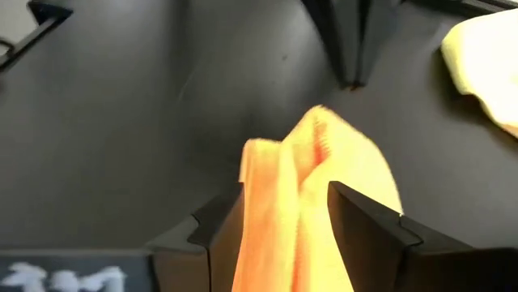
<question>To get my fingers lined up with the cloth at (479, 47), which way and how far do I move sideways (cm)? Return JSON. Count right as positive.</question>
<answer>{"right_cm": 24.7}</answer>
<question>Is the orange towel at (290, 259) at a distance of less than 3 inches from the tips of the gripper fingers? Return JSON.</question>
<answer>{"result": true}</answer>
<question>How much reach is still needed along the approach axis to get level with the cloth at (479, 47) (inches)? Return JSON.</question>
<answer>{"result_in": 9.1}</answer>
